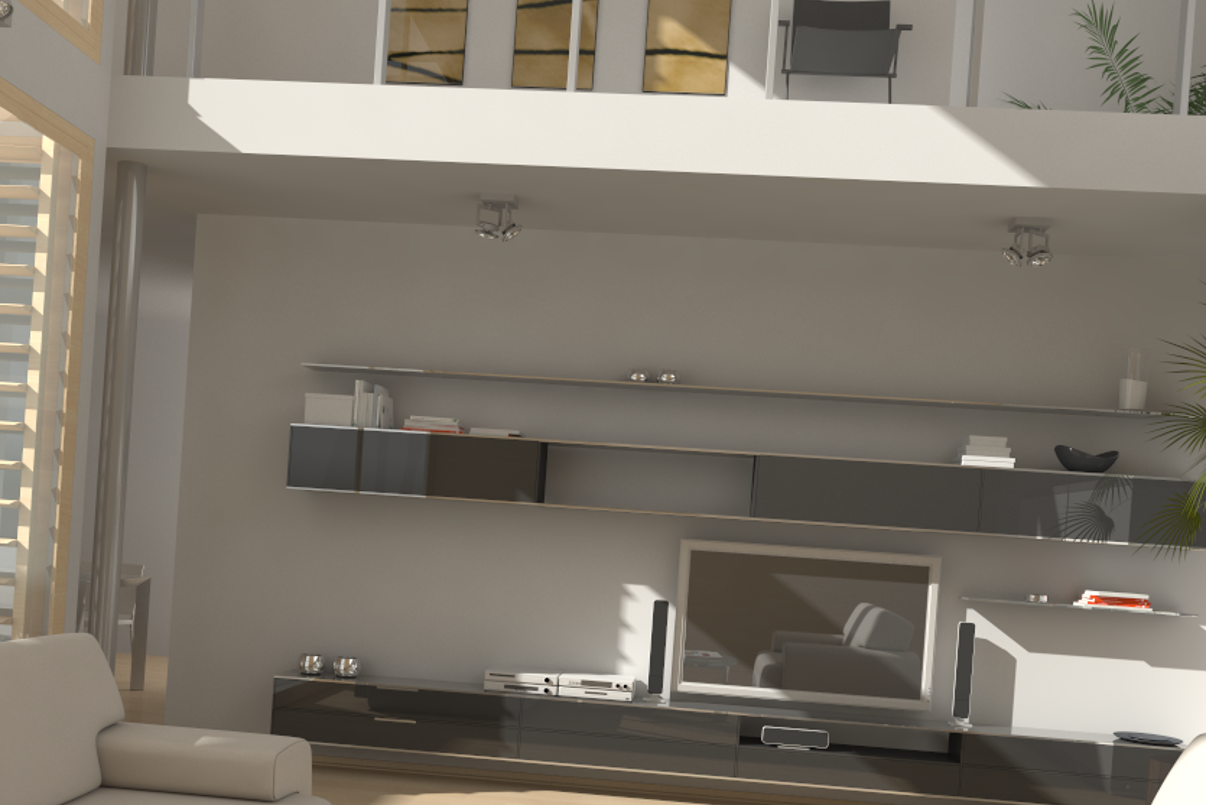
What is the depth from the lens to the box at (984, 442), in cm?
594.2
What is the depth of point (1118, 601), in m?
5.901
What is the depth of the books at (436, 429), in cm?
615.1
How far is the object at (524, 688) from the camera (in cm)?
613.6
